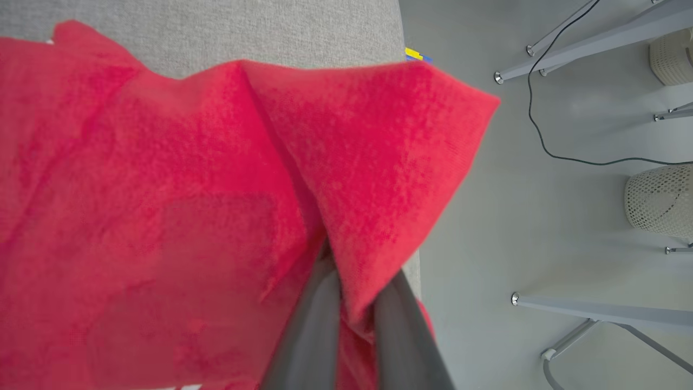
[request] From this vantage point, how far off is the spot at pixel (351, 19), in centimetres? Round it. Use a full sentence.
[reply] In camera coordinates, the spot at pixel (351, 19) has a depth of 21 centimetres.
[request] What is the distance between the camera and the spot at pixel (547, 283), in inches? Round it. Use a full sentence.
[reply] From where the picture was taken, the spot at pixel (547, 283) is about 38 inches away.
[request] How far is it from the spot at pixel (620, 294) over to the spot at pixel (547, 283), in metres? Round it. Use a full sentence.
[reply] As the crow flies, the spot at pixel (620, 294) to the spot at pixel (547, 283) is 0.50 metres.
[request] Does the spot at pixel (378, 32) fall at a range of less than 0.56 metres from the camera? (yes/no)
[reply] Yes
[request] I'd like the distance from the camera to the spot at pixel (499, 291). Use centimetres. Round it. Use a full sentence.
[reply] The distance from the camera to the spot at pixel (499, 291) is 89 centimetres.
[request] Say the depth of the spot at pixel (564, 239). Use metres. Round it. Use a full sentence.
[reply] In camera coordinates, the spot at pixel (564, 239) has a depth of 1.02 metres.
